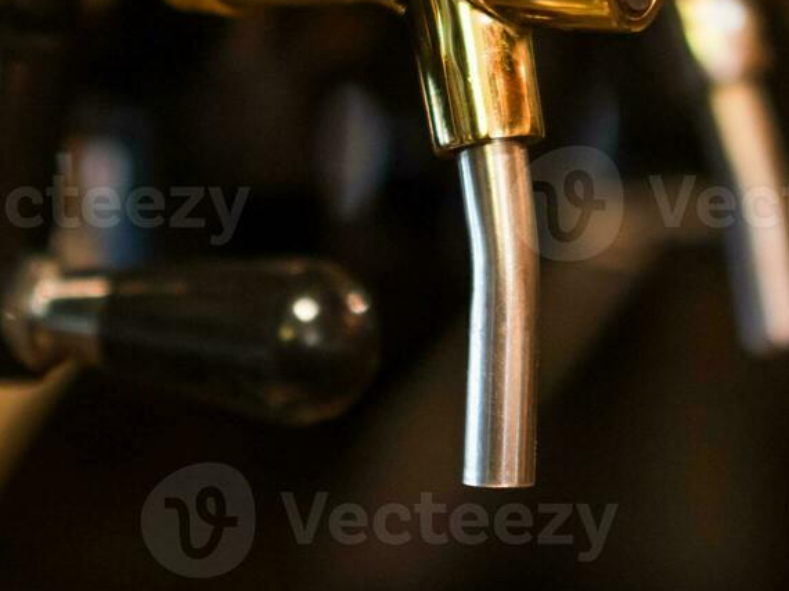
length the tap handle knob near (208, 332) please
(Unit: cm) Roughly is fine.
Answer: 7
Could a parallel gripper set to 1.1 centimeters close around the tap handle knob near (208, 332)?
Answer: nope
